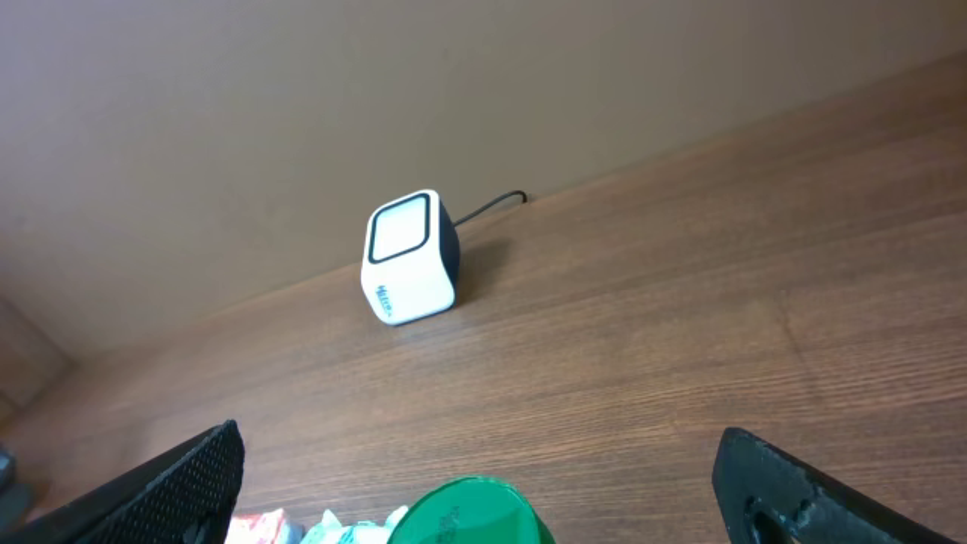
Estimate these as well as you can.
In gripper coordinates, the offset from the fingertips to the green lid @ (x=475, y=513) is 0.2 cm to the left, 9.1 cm down and 6.0 cm forward.
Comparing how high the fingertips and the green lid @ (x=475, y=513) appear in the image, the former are higher.
